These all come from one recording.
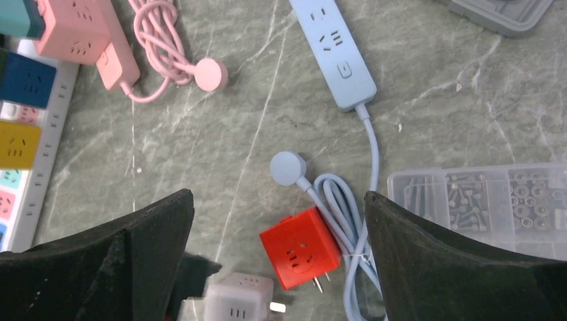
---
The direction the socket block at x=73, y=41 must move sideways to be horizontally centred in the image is right.
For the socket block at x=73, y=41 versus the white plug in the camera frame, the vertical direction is up.
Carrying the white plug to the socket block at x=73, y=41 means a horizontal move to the left in the frame.
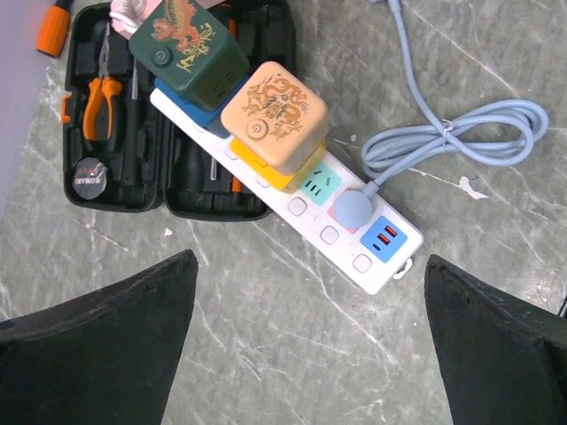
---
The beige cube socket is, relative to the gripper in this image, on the left.
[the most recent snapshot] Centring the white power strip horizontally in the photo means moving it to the left.
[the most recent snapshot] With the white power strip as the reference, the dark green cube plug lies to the left in the picture.
